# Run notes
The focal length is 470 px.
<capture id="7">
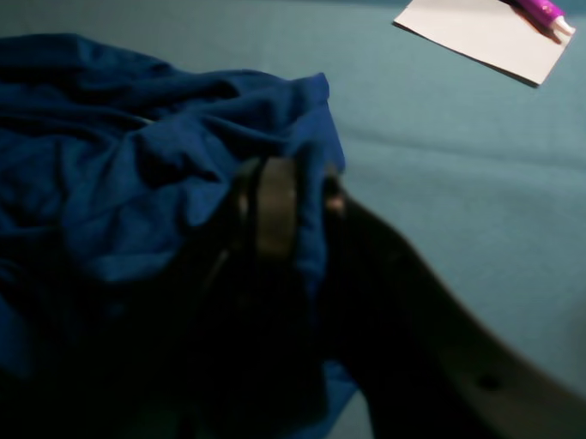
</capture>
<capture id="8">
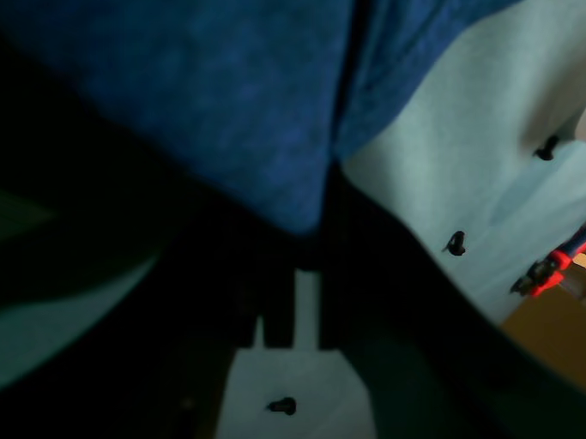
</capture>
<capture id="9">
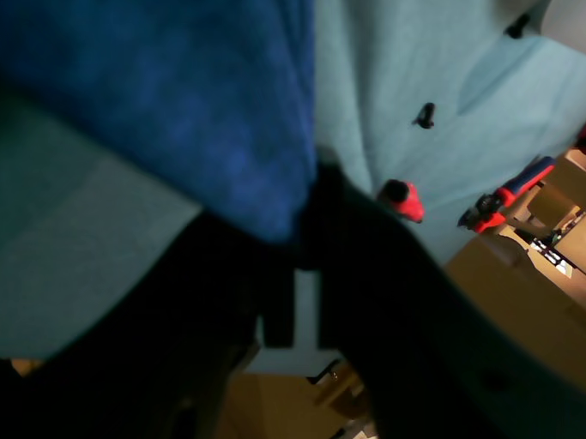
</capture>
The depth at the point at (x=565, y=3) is 27.7 cm.
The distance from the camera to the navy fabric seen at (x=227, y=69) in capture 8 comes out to 7.5 cm.
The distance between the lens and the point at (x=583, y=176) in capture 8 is 41.3 cm.
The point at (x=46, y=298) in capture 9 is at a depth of 16.0 cm.
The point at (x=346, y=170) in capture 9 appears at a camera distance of 24.8 cm.
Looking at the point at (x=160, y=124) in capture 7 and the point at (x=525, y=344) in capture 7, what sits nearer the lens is the point at (x=525, y=344) in capture 7.
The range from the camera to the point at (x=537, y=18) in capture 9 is 28.5 cm.
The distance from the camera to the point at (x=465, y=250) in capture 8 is 30.1 cm.
